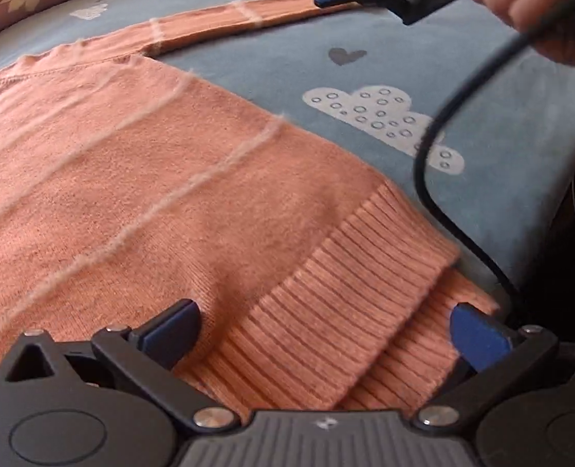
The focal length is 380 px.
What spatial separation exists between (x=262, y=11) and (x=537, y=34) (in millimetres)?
391

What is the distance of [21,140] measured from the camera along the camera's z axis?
254 millimetres

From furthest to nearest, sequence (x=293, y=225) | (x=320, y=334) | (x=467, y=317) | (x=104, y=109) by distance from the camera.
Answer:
(x=104, y=109), (x=293, y=225), (x=320, y=334), (x=467, y=317)

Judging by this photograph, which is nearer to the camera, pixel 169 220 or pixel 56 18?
pixel 169 220

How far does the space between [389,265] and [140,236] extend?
0.122m

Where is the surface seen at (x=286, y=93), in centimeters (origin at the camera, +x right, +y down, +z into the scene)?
(-0.2, -10.8, 28.4)

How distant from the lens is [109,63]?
0.321 m

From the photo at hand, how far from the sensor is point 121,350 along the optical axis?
8.8cm

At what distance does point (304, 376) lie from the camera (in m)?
0.137

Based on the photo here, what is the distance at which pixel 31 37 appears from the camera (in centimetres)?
50.4

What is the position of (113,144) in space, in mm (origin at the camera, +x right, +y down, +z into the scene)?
(-118, -58, 234)

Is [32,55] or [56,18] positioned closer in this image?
[32,55]

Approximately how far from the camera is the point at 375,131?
249 millimetres

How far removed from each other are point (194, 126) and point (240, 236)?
10.5 cm

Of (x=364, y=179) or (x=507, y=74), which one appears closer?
(x=364, y=179)

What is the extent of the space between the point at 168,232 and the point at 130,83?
18.7 centimetres

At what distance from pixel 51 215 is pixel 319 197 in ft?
0.517

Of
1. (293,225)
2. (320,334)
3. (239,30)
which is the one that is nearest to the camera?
(320,334)

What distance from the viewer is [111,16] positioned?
1.630ft

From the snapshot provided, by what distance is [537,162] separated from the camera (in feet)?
0.735

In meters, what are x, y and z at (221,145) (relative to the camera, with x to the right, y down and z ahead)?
(-0.042, -0.054, 0.230)

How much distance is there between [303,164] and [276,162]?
0.051ft

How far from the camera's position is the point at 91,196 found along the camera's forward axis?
20.4cm
